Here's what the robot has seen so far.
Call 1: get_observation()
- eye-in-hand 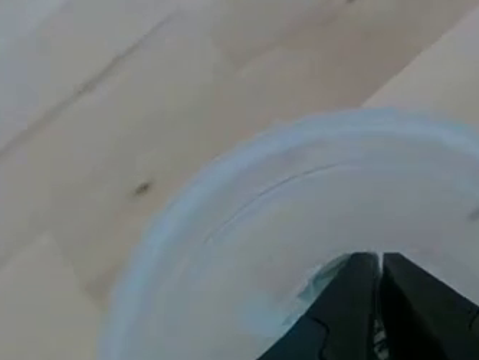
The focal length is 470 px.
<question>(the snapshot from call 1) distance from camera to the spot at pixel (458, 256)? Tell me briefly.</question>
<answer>Roughly 4.9 inches from the viewpoint.</answer>
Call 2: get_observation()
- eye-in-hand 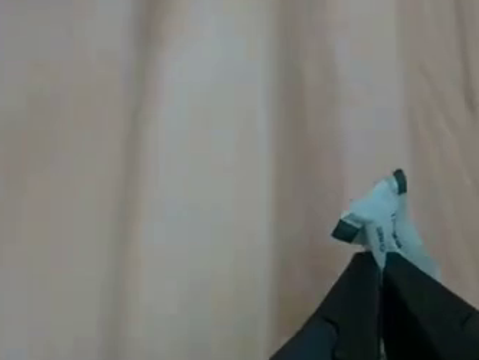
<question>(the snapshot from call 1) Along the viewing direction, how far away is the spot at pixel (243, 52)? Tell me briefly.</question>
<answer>7.0 inches.</answer>
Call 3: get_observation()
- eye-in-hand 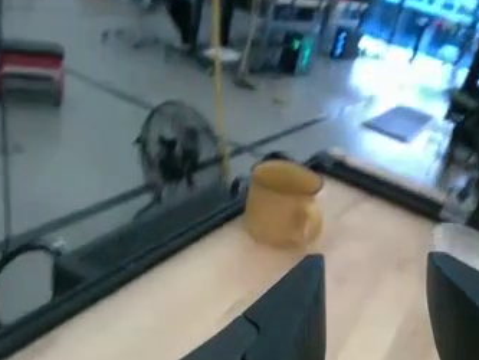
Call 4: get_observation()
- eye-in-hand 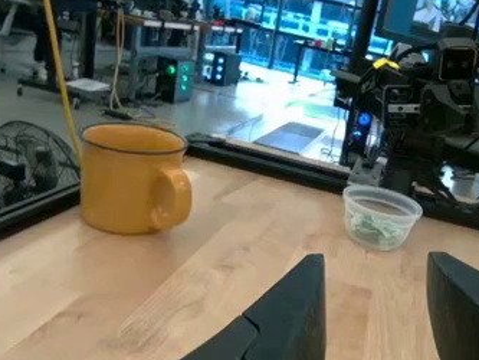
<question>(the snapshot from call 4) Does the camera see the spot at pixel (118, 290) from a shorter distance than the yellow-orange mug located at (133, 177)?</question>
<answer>yes</answer>
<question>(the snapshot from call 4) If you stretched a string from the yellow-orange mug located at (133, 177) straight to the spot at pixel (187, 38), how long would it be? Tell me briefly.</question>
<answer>It's about 211.7 inches.</answer>
